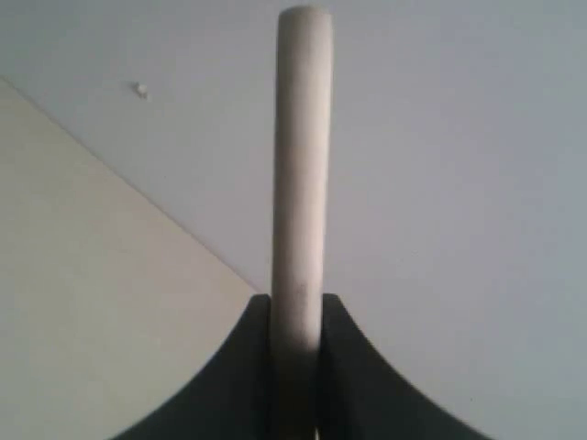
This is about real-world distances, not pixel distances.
The direct distance between the point at <284, 410> and the point at <429, 46> works out to 39.5 cm.
Checking the point at <404, 383> against the point at <80, 241>, the farther from the camera turns out to be the point at <80, 241>.
Between the point at <429, 46> and the point at <284, 410>, the more distant from the lens is the point at <429, 46>.
Seen from the camera, the point at <340, 324> lies at a depth of 9.9 cm.
Seen from the camera, the point at <181, 78> lies at a depth of 52.4 cm.
